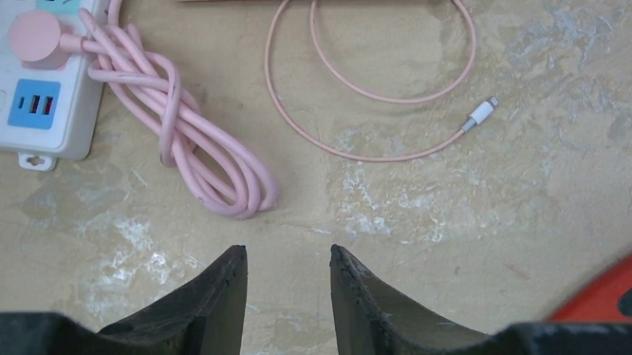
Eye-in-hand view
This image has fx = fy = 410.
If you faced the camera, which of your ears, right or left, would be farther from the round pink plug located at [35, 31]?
left

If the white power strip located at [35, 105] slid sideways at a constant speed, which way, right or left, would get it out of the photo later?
right

